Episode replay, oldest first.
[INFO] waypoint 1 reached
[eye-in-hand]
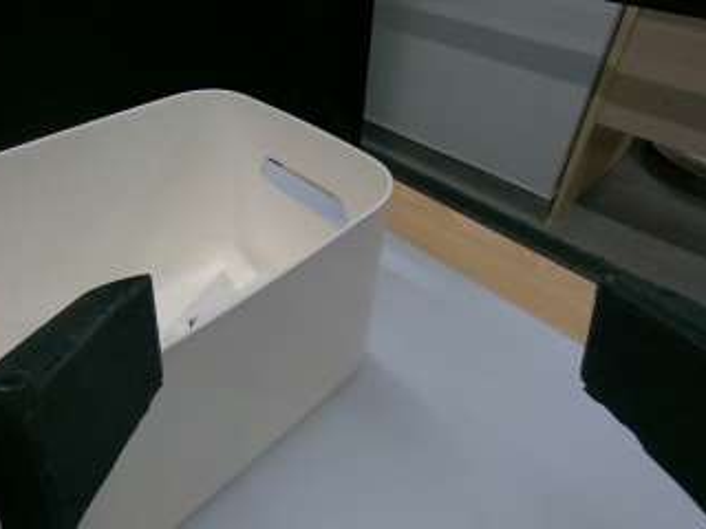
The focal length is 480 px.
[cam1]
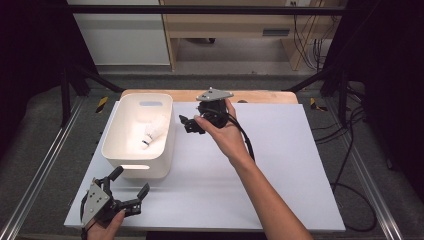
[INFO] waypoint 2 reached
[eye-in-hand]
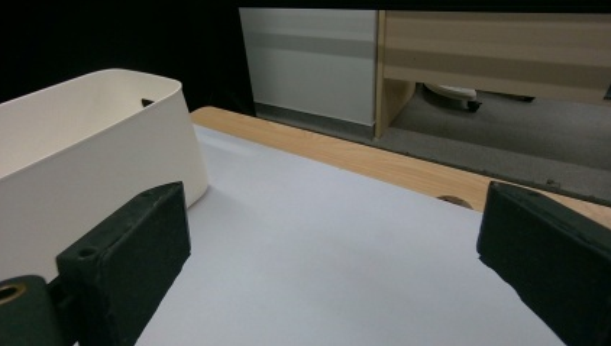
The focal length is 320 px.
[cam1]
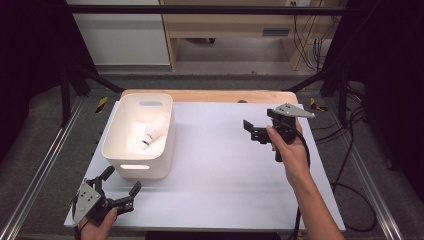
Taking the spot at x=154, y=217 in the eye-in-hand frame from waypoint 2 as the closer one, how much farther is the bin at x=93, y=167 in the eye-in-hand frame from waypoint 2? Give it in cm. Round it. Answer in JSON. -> {"result_cm": 21}
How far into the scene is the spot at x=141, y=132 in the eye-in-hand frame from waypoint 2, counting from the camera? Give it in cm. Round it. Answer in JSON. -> {"result_cm": 31}
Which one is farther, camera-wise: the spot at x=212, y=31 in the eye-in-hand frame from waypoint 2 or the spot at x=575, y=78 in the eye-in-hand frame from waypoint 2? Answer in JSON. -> {"result": "spot at x=212, y=31 in the eye-in-hand frame from waypoint 2"}
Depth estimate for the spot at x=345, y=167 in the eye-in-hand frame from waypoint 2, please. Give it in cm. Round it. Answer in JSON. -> {"result_cm": 48}
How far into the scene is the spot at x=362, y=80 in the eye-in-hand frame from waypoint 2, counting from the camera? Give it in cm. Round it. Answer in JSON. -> {"result_cm": 148}
